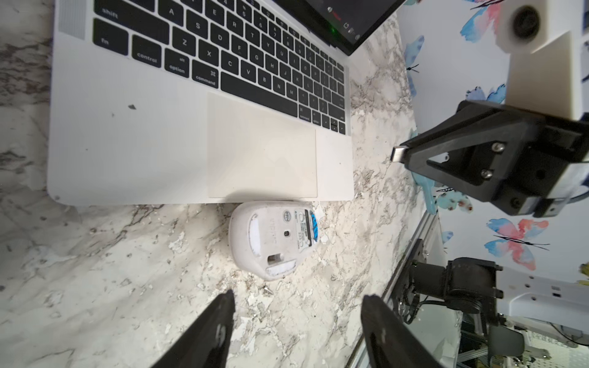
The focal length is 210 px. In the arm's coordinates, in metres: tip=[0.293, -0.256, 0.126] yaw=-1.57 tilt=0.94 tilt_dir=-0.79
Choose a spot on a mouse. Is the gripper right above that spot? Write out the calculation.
Mouse: at (270, 239)
Going straight down, the gripper lands at: (204, 265)
Gap right in the image ≈ 0.043 m
Gap up in the image ≈ 0.019 m
Image right, in the arm's axes = (cos(yaw), sin(yaw)) = (cos(-1.57), sin(-1.57)) = (0.001, -1.000)
Image up, in the arm's axes = (-sin(yaw), cos(yaw)) = (1.000, 0.001)
Move = gap right × image right + gap up × image up = 0.043 × (0.001, -1.000) + 0.019 × (1.000, 0.001) = (0.019, -0.043) m
Goal = tip + move = (0.293, -0.256) + (0.019, -0.043) = (0.312, -0.299) m
Length of the move = √(0.019² + (-0.043)²) = 0.047 m
Lined up (within 0.02 m)? 0.047 ≥ 0.02, so no
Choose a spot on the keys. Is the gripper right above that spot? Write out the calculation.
Keys: at (223, 47)
Going straight down, the gripper lands at: (204, 265)
Gap right in the image ≈ 0.000 m
Gap up in the image ≈ 0.182 m
Image right, in the arm's axes = (cos(yaw), sin(yaw)) = (cos(-1.57), sin(-1.57)) = (0.001, -1.000)
Image up, in the arm's axes = (-sin(yaw), cos(yaw)) = (1.000, 0.001)
Move = gap right × image right + gap up × image up = 0.000 × (0.001, -1.000) + 0.182 × (1.000, 0.001) = (0.182, 0.000) m
Goal = tip + move = (0.293, -0.256) + (0.182, 0.000) = (0.475, -0.256) m
Length of the move = √(0.182² + 0.000²) = 0.182 m
Lined up (within 0.02 m)? 0.182 ≥ 0.02, so no
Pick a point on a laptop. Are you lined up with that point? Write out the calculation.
Laptop: at (128, 128)
Going straight down, the gripper lands at: (204, 265)
Gap right in the image ≈ -0.060 m
Gap up in the image ≈ 0.094 m
Image right, in the arm's axes = (cos(yaw), sin(yaw)) = (cos(-1.57), sin(-1.57)) = (0.001, -1.000)
Image up, in the arm's axes = (-sin(yaw), cos(yaw)) = (1.000, 0.001)
Move = gap right × image right + gap up × image up = -0.060 × (0.001, -1.000) + 0.094 × (1.000, 0.001) = (0.094, 0.060) m
Goal = tip + move = (0.293, -0.256) + (0.094, 0.060) = (0.387, -0.196) m
Length of the move = √(0.094² + 0.060²) = 0.112 m
Lined up (within 0.02 m)? 0.112 ≥ 0.02, so no
